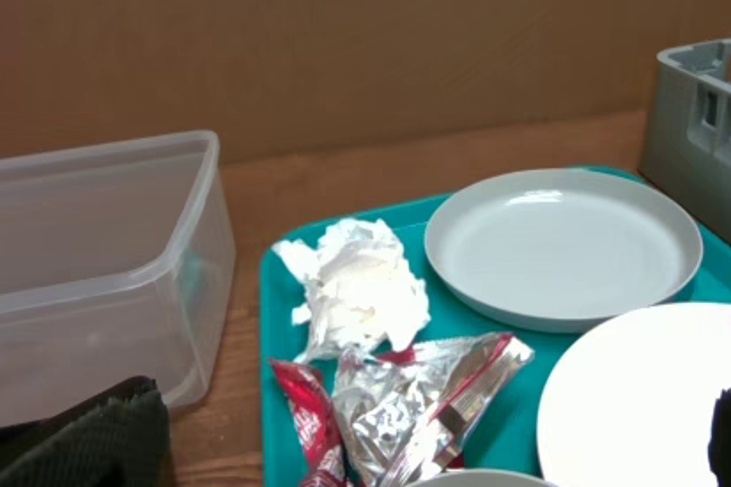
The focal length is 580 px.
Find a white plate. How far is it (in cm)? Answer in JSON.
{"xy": [563, 247], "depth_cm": 41.9}
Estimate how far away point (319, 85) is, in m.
0.589
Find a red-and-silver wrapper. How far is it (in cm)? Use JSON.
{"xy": [413, 395], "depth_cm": 27.5}
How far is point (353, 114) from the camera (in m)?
0.607
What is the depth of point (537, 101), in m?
0.626
